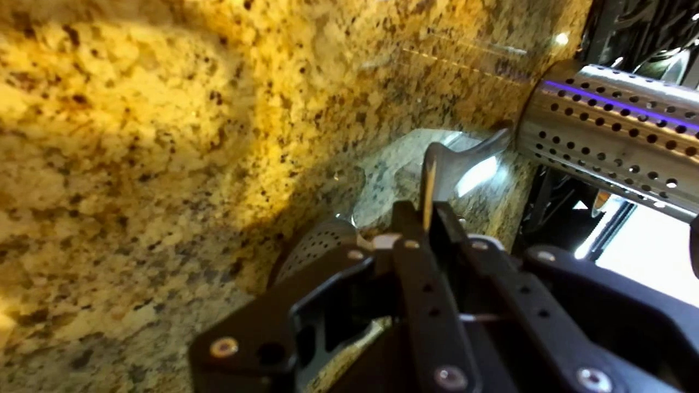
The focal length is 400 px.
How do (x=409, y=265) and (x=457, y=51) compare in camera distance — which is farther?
(x=457, y=51)

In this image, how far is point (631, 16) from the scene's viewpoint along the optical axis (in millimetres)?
479

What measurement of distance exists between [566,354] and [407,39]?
21.7 centimetres

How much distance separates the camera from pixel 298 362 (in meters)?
0.093

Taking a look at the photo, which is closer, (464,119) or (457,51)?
(457,51)

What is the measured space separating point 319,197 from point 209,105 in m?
0.101

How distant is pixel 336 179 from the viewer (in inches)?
10.32

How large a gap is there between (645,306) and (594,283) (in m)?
0.012

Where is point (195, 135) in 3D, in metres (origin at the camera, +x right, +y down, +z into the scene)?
(-0.069, -0.028, 0.177)

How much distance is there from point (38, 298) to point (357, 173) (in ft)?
0.600

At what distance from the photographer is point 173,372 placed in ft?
0.257

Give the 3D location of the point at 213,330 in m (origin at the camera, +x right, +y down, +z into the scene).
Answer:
(-0.031, 0.030, 0.090)

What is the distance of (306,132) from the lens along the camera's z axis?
0.735 ft

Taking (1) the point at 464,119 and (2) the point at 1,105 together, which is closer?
(2) the point at 1,105

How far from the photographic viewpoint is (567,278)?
11.1 cm

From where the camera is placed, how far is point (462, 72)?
1.029ft

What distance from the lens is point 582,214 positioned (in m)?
0.708
